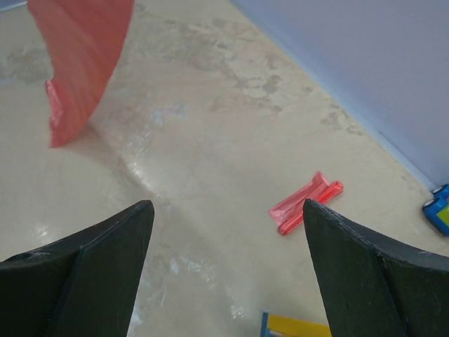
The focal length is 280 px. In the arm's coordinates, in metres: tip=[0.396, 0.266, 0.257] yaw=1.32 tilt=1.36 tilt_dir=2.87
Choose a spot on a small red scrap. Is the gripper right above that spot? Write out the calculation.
Small red scrap: at (285, 213)
Going straight down, the gripper lands at: (206, 269)
Gap right in the image ≈ 0.112 m
Gap up in the image ≈ 0.079 m
Image right, in the arm's axes = (cos(yaw), sin(yaw)) = (cos(1.32), sin(1.32)) = (0.248, 0.969)
Image up, in the arm's axes = (-sin(yaw), cos(yaw)) = (-0.969, 0.248)
Move = gap right × image right + gap up × image up = 0.112 × (0.248, 0.969) + 0.079 × (-0.969, 0.248) = (-0.049, 0.128) m
Goal = tip + move = (0.396, 0.266) + (-0.049, 0.128) = (0.347, 0.394) m
Distance to move = √((-0.049)² + 0.128²) = 0.137 m
Lined up (within 0.02 m)? 0.137 ≥ 0.02, so no
